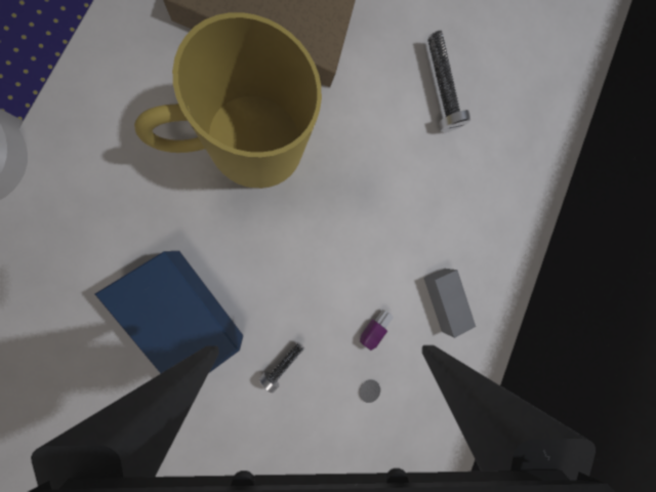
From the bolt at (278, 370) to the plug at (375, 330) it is 10.1 cm.
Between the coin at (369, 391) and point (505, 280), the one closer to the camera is the coin at (369, 391).
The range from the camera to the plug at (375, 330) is 26.2 cm.
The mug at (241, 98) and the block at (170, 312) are 19.7 cm apart.
